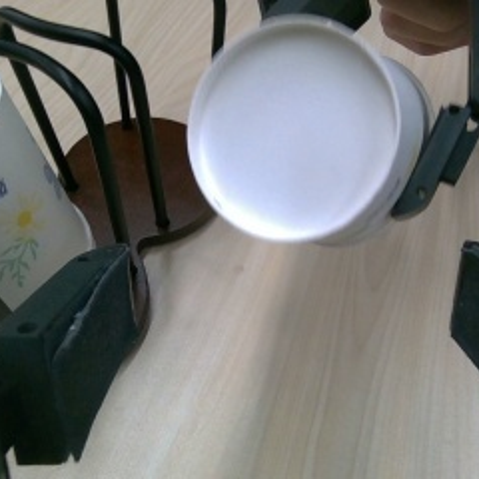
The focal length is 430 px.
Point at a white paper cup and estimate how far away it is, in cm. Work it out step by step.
Location: (312, 110)
Opposite edges: (258, 236), (347, 29)
Size in the image = √((347 − 258)² + (236 − 29)²) = 225 px
Actual size ≈ 5.2 cm
Depth = focal length × actual size / size in the image = 430 × 5.2 / 225 = 9.9 cm
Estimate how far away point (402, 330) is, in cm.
24.5
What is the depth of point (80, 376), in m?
0.071
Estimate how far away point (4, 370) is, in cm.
6.2
